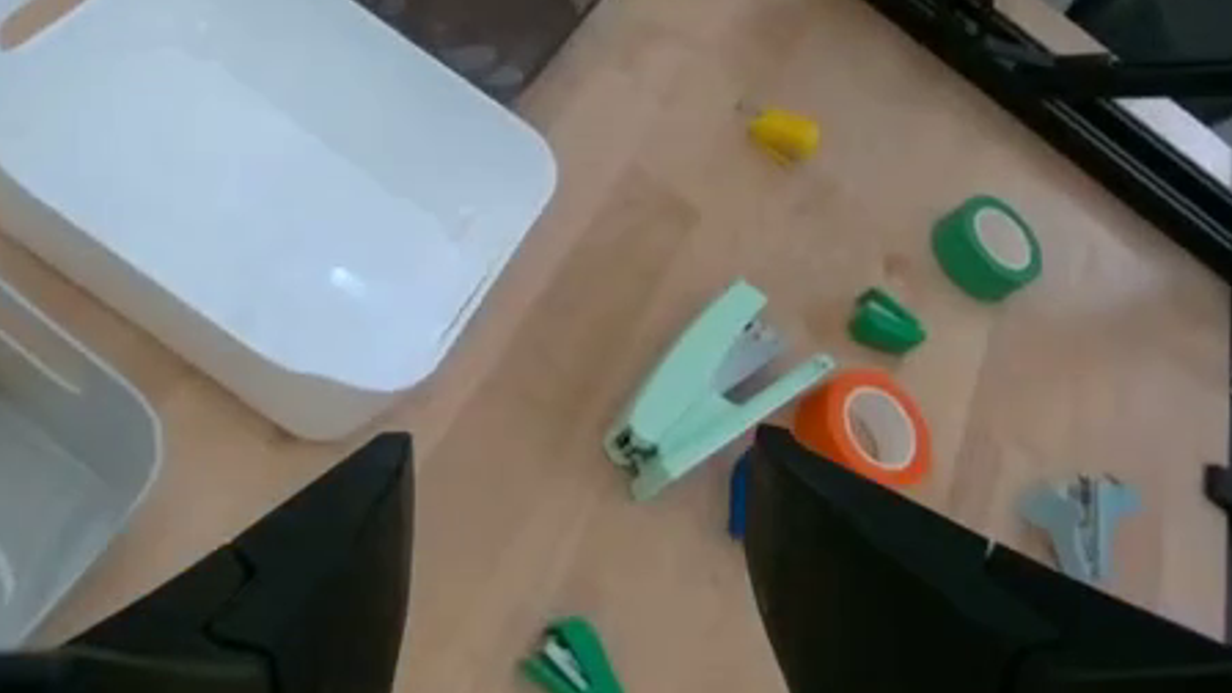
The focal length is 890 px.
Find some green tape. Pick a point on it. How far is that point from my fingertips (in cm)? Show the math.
Where the fingertips would meet: pixel (570, 462), depth ≈ 11.0 cm
Green tape: pixel (985, 240), depth ≈ 52.8 cm
Forward = object depth - fingertip depth = 52.8 - 11.0 = 41.8 cm
Right of the fingertips ≈ 28.7 cm
Down from the fingertips ≈ -5.9 cm
Distance = √(forward² + right² + down²) = √(41.8² + 28.7² + (-5.9)²) = 51.0 cm
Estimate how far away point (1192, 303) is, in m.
0.62
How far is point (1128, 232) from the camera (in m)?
0.64
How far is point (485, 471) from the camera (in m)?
0.37
